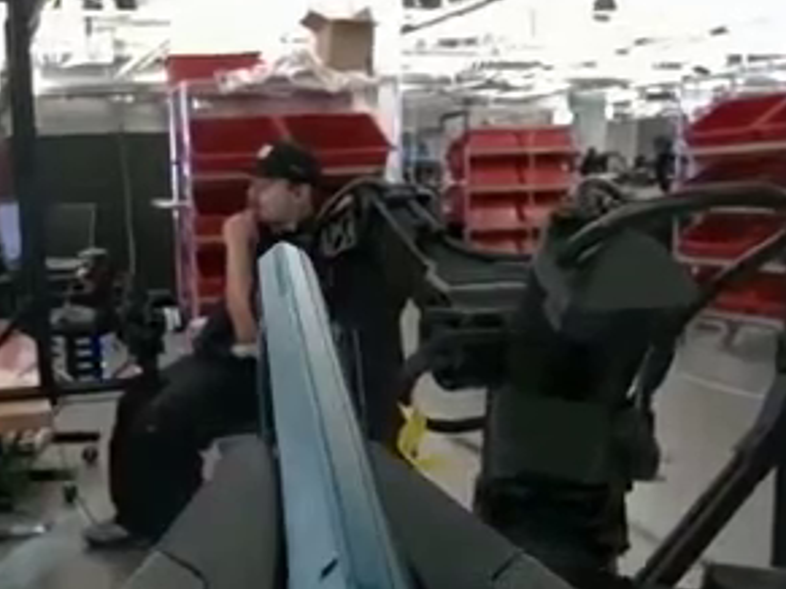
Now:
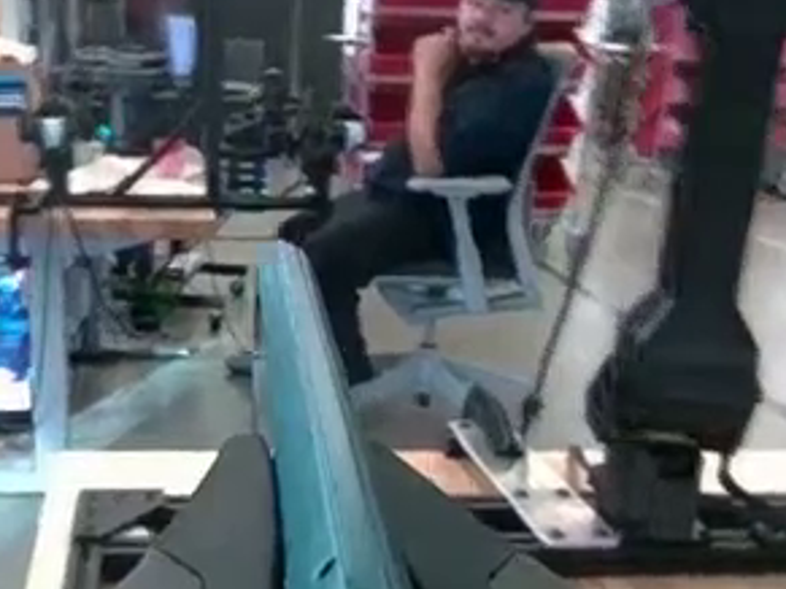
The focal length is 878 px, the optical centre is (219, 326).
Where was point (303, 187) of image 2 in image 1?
[132, 368]
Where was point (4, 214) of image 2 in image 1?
out of view
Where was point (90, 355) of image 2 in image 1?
out of view
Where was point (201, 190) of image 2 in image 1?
[36, 381]
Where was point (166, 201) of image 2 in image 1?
[2, 395]
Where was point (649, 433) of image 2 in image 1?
moved
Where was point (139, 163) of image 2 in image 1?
out of view
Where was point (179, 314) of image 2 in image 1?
[32, 490]
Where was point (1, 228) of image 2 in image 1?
out of view
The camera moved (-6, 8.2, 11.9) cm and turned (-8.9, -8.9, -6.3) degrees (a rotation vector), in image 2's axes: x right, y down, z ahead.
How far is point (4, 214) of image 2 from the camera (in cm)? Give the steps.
In image 1: out of view, so can't triangulate
Depth ≈ 185.7 cm
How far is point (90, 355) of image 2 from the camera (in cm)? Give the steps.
In image 1: out of view, so can't triangulate
Depth ≈ 302.2 cm
